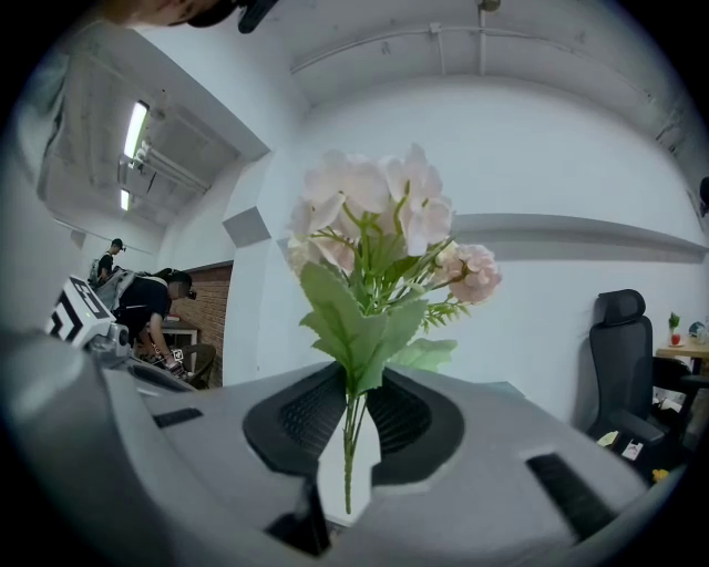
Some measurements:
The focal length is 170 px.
Looking through the camera, the surface at (276, 310) is about 0.923 m away.
Along the camera's viewing axis, the surface at (490, 160) is 0.587 m out.
The camera is separated from the surface at (274, 206) by 0.933 m.
From where the picture was taken, the surface at (290, 199) is about 0.981 m away.
The camera is separated from the surface at (253, 166) by 1.005 m.
From the lens, the surface at (275, 348) is about 0.885 m away.
As the crow flies, the surface at (248, 363) to the surface at (275, 348) is 0.179 m.
Looking through the camera, the surface at (248, 363) is about 0.796 m away.
